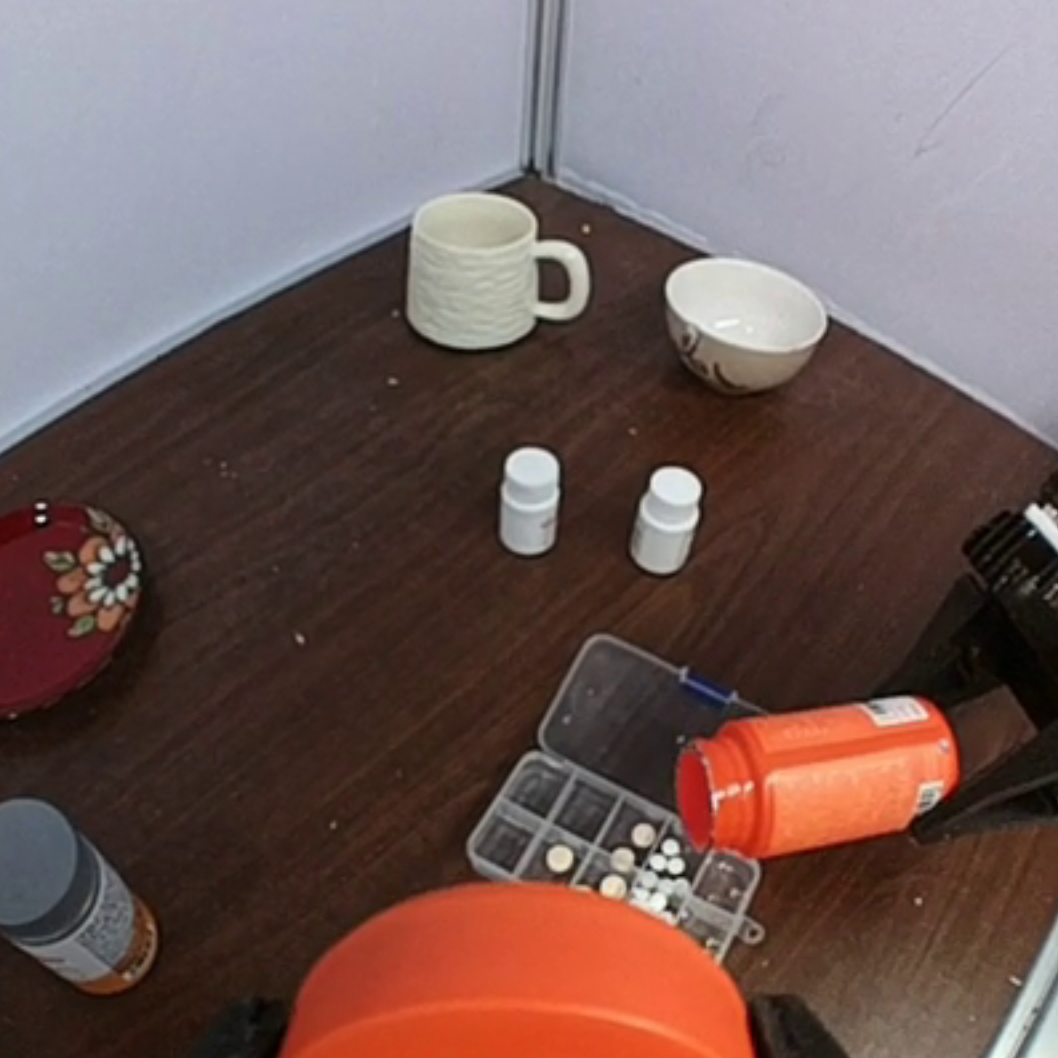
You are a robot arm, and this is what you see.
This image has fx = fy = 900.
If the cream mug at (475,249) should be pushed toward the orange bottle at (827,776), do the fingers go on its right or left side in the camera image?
left

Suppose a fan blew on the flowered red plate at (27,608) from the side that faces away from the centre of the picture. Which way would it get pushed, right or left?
right

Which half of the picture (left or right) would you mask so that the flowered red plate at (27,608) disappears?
left

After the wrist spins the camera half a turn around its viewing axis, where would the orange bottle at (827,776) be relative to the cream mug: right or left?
left

